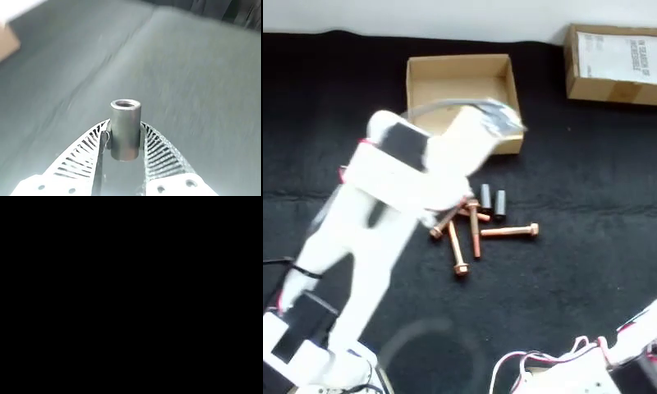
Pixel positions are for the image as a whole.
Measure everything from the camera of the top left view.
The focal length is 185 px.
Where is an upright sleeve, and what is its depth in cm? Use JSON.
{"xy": [125, 139], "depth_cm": 11.9}
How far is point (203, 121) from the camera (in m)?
0.281
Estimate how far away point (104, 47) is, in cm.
38.3
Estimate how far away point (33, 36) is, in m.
0.415
